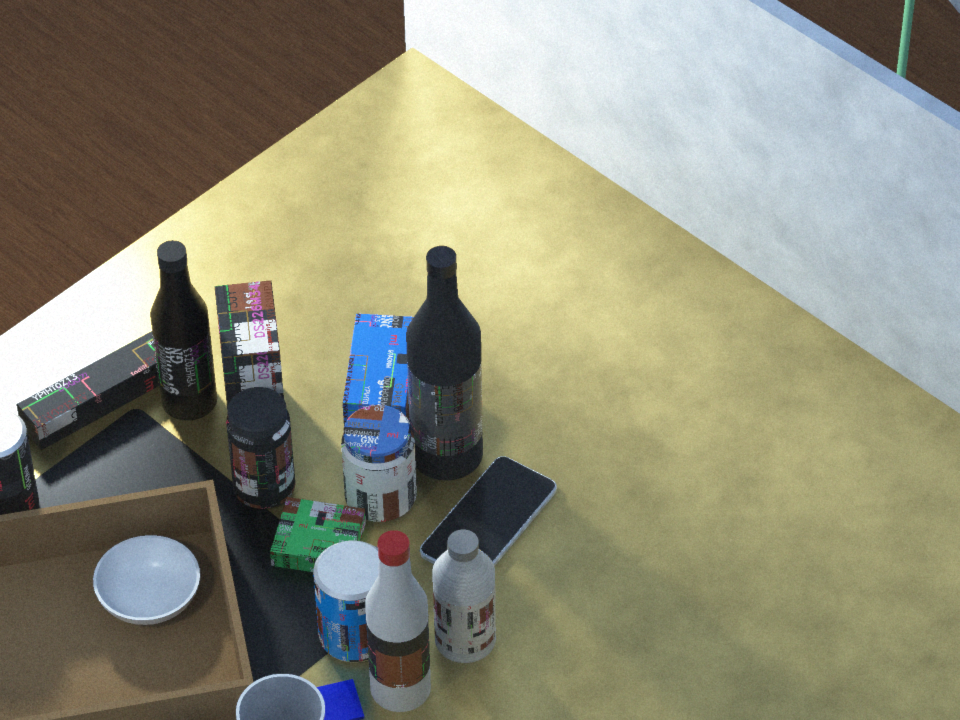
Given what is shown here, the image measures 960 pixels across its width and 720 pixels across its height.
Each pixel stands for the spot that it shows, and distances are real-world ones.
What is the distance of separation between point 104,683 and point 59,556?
0.556ft

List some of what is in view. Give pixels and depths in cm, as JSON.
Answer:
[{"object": "box", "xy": [313, 531], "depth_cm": 329.4}]

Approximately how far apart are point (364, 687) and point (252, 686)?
165 mm

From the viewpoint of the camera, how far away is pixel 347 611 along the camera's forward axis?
3148mm

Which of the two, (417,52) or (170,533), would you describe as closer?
(170,533)

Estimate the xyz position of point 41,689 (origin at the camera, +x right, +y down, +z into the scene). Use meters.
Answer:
(-0.434, 0.326, 3.194)

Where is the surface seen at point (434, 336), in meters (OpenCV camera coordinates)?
(-0.045, -0.023, 3.219)

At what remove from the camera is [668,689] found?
3.19 meters

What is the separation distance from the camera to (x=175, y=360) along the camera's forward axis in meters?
3.36

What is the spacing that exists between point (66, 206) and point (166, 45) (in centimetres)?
37.5

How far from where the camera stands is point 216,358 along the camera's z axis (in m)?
3.49

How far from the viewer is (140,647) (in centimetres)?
322.7

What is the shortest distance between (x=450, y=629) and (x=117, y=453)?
0.45 metres

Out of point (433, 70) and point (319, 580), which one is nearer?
point (319, 580)

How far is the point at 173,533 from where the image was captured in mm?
3314

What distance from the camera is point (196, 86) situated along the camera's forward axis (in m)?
5.03

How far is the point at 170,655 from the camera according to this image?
322.0 centimetres

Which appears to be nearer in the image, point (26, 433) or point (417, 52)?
point (26, 433)
